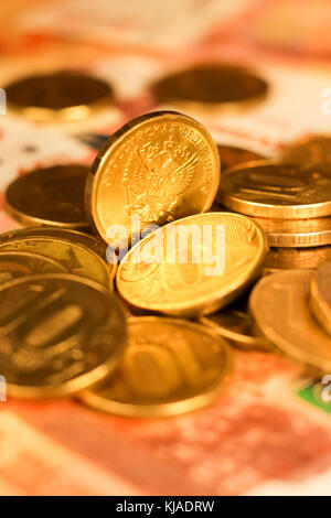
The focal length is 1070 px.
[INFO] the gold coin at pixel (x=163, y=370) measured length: 20 millimeters
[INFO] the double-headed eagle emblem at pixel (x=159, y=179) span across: 13 millimeters
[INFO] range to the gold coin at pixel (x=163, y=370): 137 millimeters
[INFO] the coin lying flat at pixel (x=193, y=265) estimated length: 22 millimeters
